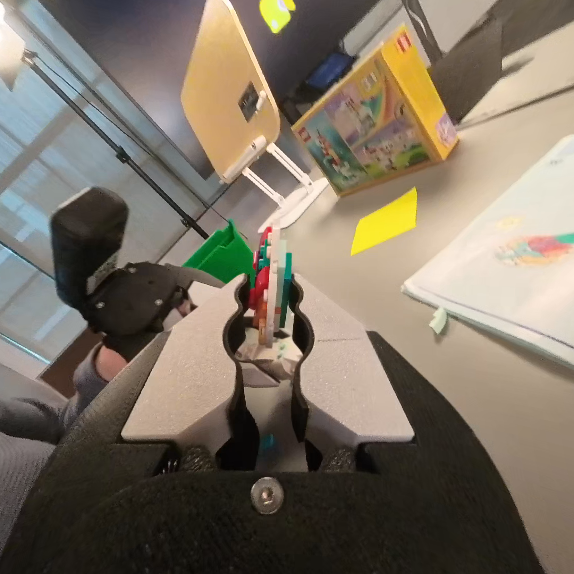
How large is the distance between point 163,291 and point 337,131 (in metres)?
0.34

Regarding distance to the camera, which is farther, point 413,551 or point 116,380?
point 116,380

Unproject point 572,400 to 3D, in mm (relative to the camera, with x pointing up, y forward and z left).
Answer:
(-49, 126, -121)

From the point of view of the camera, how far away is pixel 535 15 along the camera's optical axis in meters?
2.53

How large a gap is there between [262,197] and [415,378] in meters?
3.14

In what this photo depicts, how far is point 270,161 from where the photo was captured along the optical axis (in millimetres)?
3017

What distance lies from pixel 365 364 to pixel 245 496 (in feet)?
0.16

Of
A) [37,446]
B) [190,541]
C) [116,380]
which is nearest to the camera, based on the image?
[190,541]

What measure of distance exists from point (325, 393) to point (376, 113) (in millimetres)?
382

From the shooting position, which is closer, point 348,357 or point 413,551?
point 413,551

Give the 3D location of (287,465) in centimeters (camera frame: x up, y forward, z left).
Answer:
(-12.8, 19.3, 0.0)

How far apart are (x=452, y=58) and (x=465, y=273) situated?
429 mm

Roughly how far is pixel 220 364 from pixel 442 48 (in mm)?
4720

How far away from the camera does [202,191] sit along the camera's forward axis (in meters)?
2.86

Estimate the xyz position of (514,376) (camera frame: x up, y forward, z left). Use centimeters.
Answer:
(-4.5, 14.5, -11.3)

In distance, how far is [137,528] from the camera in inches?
1.67

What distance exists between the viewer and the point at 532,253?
18.4 centimetres

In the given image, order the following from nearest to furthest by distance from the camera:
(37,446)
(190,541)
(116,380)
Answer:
1. (190,541)
2. (116,380)
3. (37,446)

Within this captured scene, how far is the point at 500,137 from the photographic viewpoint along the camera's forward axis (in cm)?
30.7

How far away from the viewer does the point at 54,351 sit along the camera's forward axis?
2.67 m

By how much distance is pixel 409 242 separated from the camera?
286mm

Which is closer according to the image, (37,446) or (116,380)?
(116,380)

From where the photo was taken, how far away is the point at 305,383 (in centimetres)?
7.6
